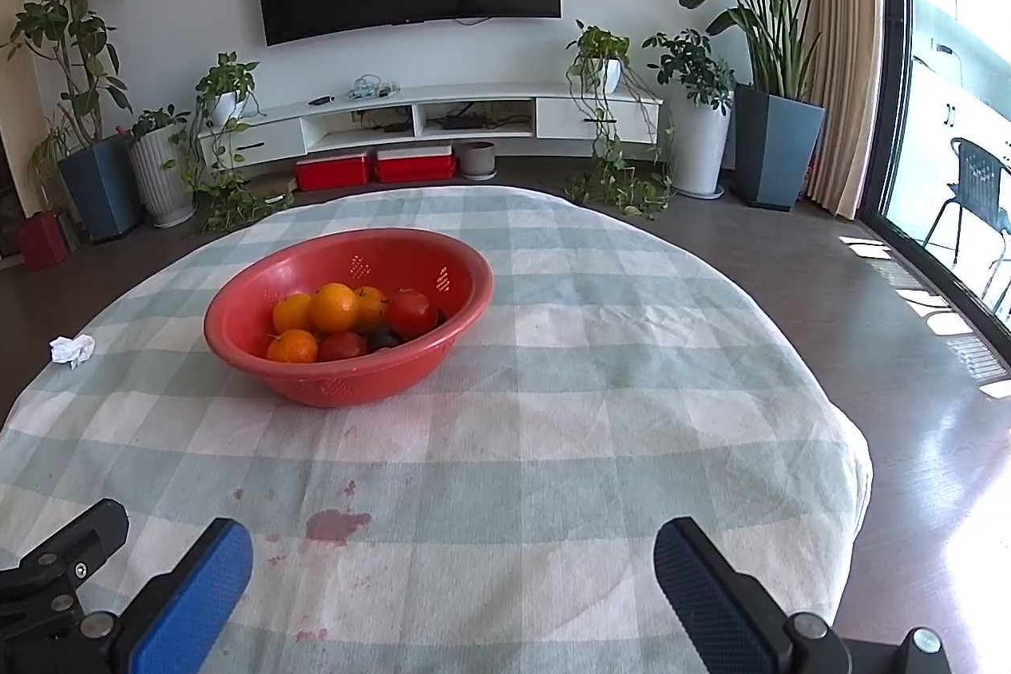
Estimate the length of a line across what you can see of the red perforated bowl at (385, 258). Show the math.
True size ≈ 17.8 cm
Edges: (209, 347), (492, 290)
Size in the image = √((492 − 209)² + (347 − 290)²) = 289 px
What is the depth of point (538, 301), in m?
0.40
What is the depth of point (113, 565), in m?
0.22
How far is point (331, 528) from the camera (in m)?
0.24
